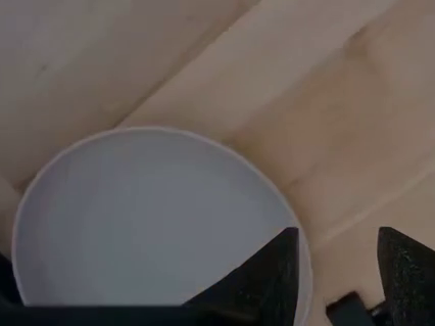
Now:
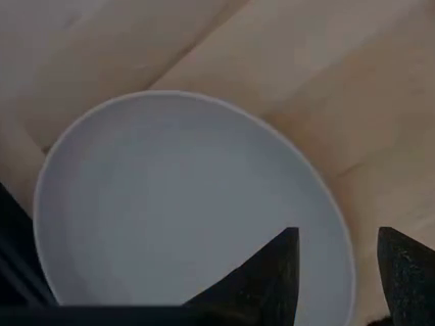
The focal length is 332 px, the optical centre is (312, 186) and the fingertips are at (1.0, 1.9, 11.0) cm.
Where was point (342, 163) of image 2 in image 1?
[291, 174]
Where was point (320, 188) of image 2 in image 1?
[275, 195]
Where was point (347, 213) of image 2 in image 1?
[299, 214]
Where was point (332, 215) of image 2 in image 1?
[287, 216]
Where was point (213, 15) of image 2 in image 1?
[174, 63]
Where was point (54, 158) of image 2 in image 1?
[34, 192]
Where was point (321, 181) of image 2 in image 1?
[275, 190]
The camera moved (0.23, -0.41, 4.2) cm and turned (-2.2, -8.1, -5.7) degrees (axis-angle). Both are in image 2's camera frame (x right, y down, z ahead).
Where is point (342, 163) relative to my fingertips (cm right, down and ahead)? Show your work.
In image 1: (291, 174)
Lens distortion: small
With the camera's turn undone = (291, 174) rotated by (2.2, 8.1, 5.7) degrees = (340, 161)
Shift in x = 340 - 342 = -2 px, too small to triangulate
Depth ≈ 18.0 cm
Right of the camera = (x - centre x) × depth / focal length = (342 - 312) × 18.0 / 332 = 1.6 cm
Down from the camera = (y - centre y) × depth / focal length = (163 - 186) × 18.0 / 332 = -1.2 cm
Offset = (right, down, depth) - fingertips = (1.6, -1.2, 18.0) - (1.0, 1.9, 11.0) = (0.6, -3.1, 7.0) cm
Between the fingers? no
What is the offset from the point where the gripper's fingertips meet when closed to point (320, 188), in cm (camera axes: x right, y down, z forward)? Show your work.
In image 1: (275, 195)
Lens distortion: small
With the camera's turn undone = (275, 195) rotated by (2.2, 8.1, 5.7) degrees = (322, 181)
Shift in y = 181 - 188 = -7 px, too small to triangulate
Depth ≈ 17.6 cm
Right of the camera = (x - centre x) × depth / focal length = (320 - 312) × 17.6 / 332 = 0.4 cm
Down from the camera = (y - centre y) × depth / focal length = (188 - 186) × 17.6 / 332 = 0.1 cm
Offset = (right, down, depth) - fingertips = (0.4, 0.1, 17.6) - (1.0, 1.9, 11.0) = (-0.6, -1.8, 6.6) cm
Between the fingers? no
